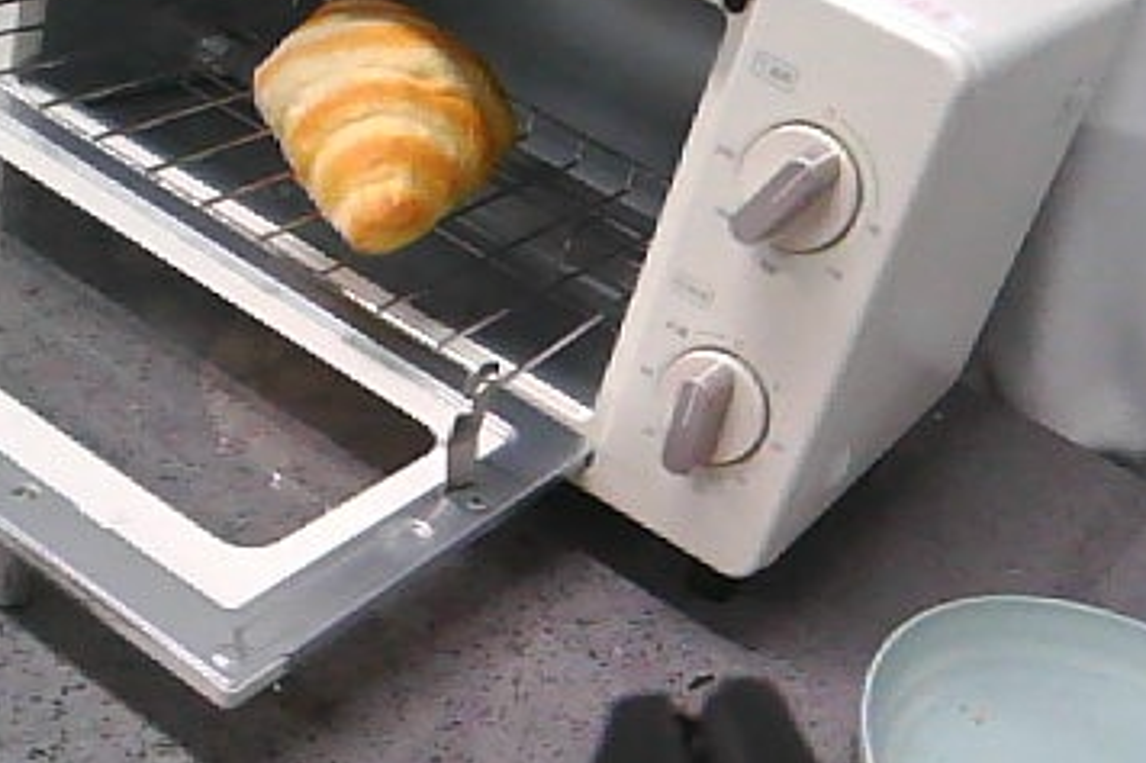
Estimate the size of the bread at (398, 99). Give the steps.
Actual size ~ 7.1 cm
Edges: (299, 179), (465, 46)
Size in pixels = sqrt((465 - 299)**2 + (179 - 46)**2) = 213 px
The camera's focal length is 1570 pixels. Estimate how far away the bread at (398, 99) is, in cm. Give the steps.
Distance = focal length * actual size / size in pixels = 1570 * 7.1 / 213 = 52.3 cm
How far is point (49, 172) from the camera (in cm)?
54.4
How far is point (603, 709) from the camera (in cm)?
45.8
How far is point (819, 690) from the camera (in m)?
0.498
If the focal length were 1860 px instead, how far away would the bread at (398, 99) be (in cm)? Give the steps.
Distance = focal length * actual size / size in pixels = 1860 * 7.1 / 213 = 62.0 cm
